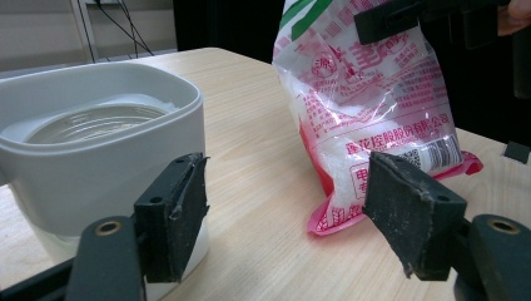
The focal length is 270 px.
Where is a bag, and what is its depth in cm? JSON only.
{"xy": [376, 113], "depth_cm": 21.6}
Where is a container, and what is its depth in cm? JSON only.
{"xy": [94, 156], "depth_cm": 8.4}
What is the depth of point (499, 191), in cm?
24.7
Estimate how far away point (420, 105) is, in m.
0.216
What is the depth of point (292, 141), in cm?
29.5
